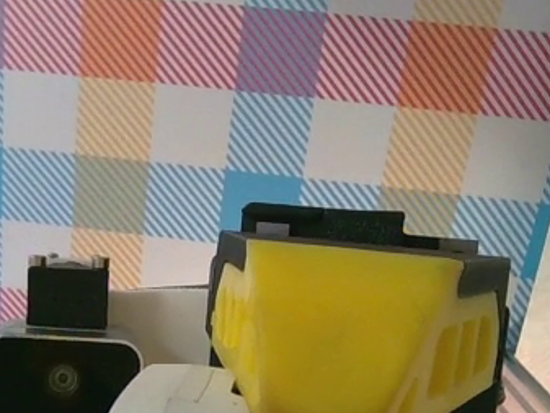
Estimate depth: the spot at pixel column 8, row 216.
About 29.0 inches.

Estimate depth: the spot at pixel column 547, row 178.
About 29.9 inches.

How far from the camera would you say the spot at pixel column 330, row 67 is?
About 28.5 inches.

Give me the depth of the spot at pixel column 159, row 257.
About 29.6 inches.

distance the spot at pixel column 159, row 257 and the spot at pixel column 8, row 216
About 7.4 inches.

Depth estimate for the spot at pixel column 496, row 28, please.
About 28.6 inches.

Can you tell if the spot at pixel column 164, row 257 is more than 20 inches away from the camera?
Yes.

